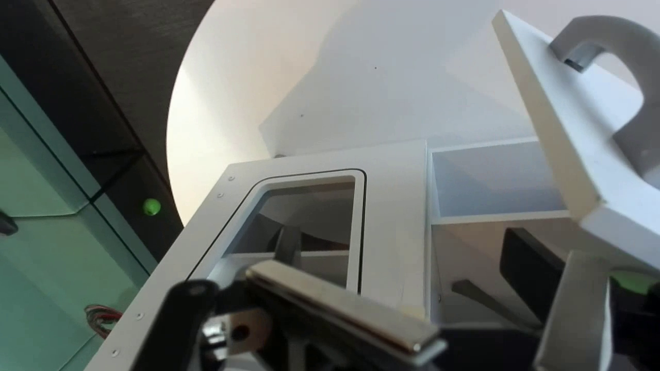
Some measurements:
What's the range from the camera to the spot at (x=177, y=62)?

Around 131.0 centimeters.

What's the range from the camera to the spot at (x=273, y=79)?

Around 47.5 centimeters.

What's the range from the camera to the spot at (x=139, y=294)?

Around 34.1 centimeters.

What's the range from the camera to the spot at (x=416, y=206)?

Around 33.2 centimeters.

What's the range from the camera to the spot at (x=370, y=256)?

Around 29.9 centimeters.

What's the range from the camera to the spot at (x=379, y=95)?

Around 45.6 centimeters.

